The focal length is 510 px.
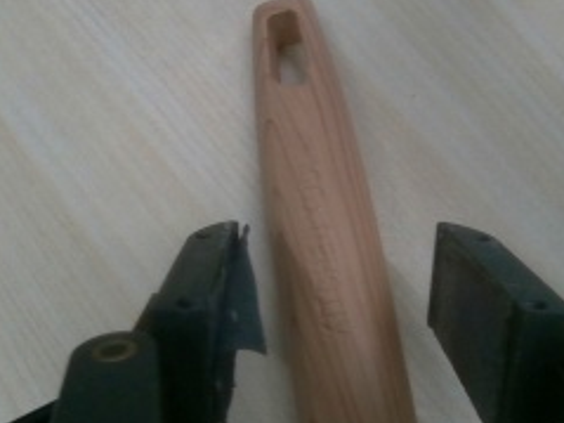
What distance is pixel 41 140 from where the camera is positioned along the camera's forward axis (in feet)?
0.43

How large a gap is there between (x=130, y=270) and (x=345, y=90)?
2.81 inches

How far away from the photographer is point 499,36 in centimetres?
14.0

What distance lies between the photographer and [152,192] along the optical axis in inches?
5.08

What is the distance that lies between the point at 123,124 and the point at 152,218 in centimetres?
2.6

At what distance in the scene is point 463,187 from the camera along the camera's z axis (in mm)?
130

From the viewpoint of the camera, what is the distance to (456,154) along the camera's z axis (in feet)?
0.43

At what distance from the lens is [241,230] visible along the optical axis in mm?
126

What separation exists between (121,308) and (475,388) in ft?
0.27

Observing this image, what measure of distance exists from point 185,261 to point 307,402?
0.04 meters

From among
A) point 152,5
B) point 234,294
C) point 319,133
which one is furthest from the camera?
point 152,5

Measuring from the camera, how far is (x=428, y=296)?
0.12m

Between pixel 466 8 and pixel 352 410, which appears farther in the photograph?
pixel 466 8

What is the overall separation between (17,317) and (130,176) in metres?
0.04

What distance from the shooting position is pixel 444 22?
14.1cm

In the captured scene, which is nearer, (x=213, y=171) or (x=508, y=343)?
(x=508, y=343)

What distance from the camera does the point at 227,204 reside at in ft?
0.42

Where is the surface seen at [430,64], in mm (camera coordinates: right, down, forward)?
(40, -39, 138)

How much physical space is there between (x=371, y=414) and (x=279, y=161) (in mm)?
58

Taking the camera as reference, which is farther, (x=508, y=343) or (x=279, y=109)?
(x=279, y=109)

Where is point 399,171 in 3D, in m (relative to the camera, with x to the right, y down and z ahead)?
(0.030, -0.010, 0.131)

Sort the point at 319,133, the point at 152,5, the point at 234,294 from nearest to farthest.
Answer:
1. the point at 234,294
2. the point at 319,133
3. the point at 152,5

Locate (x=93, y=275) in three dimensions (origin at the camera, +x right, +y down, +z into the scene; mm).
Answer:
(-46, 15, 124)
